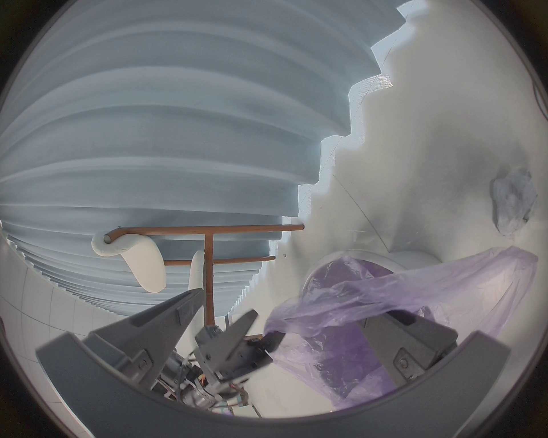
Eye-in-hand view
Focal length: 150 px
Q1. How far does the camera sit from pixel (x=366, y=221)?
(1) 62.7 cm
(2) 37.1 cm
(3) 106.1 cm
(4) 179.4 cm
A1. 2

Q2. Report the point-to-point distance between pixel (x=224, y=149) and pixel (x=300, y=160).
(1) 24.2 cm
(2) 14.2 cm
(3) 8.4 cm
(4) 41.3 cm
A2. 1

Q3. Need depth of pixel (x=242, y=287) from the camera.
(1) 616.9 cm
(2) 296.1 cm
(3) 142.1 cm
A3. 3

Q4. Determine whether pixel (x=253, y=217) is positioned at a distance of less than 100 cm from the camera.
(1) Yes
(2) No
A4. 1

